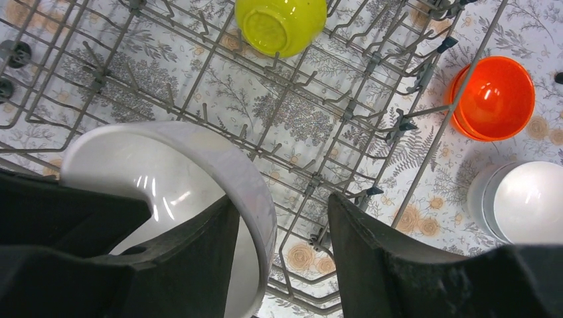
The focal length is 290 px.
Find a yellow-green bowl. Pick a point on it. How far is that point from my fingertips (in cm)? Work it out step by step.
Where the fingertips would meet: pixel (282, 197), depth ≈ 14.9 cm
Yellow-green bowl: pixel (281, 24), depth ≈ 30.9 cm
Forward = object depth − fingertip depth = 30.9 − 14.9 = 16.0 cm
Right of the fingertips ≈ -0.2 cm
Down from the fingertips ≈ -16.7 cm
Distance = √(forward² + right² + down²) = √(16.0² + (-0.2)² + (-16.7)²) = 23.1 cm
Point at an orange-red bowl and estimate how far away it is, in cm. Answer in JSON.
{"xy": [494, 100], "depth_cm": 40.5}
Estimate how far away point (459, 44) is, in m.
0.443
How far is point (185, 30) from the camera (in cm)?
39.7
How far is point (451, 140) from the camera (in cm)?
44.6
